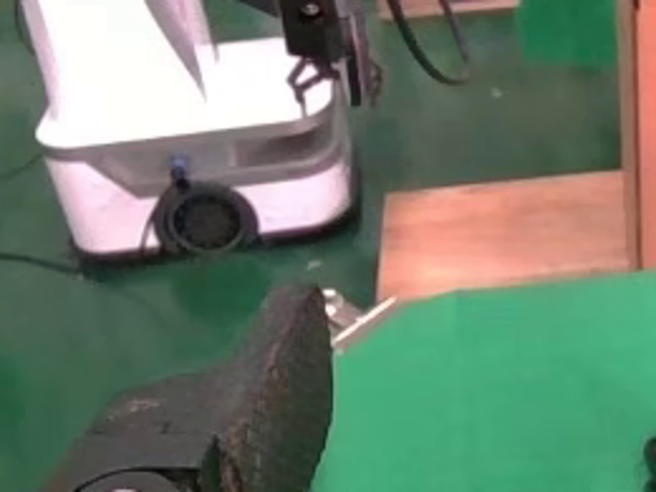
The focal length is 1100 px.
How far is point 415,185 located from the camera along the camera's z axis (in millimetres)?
2523

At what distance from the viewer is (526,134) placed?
264.6 centimetres

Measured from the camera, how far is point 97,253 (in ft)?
8.164

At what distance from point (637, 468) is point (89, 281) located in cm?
186.7

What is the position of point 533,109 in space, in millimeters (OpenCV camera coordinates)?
(514, -344, 2744)

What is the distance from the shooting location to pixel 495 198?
93.56 inches

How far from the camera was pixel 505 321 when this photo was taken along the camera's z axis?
92.3cm

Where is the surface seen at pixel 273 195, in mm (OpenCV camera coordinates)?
(-99, -104, 2391)

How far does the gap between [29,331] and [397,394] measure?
1.622 meters

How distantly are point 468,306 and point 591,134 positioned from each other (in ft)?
5.760

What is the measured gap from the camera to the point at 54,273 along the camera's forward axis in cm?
253.8

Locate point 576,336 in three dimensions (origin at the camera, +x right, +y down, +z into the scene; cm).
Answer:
(20.3, 7.5, 89.2)

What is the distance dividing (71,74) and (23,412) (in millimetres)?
663

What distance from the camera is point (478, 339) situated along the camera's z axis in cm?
91.2

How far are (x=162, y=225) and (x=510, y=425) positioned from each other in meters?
1.638

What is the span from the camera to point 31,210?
278.4cm

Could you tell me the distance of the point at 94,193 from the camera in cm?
240.8
